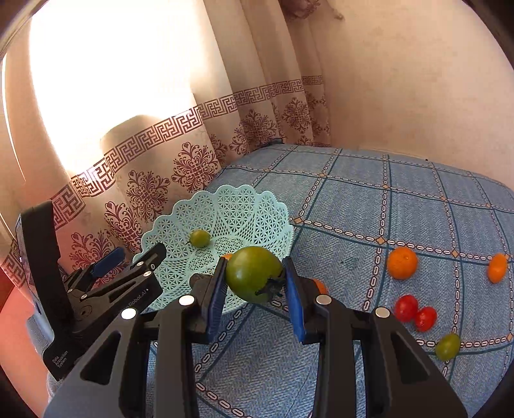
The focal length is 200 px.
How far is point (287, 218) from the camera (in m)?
0.24
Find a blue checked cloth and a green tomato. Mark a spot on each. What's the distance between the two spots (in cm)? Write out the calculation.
Blue checked cloth: pixel (359, 205), depth ≈ 28.7 cm
Green tomato: pixel (199, 238), depth ≈ 28.9 cm
Gap across the image ≈ 25.7 cm
Depth gap = 28.9 - 28.7 = 0.2 cm
Straight-line distance = √(gap across the image² + depth gap²) = √(25.7² + 0.2²) = 25.7 cm
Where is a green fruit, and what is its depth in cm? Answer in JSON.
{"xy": [250, 266], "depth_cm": 10.0}
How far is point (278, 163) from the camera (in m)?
0.46
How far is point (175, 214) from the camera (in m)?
0.31
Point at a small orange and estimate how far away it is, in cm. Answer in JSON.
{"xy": [402, 260], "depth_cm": 17.0}
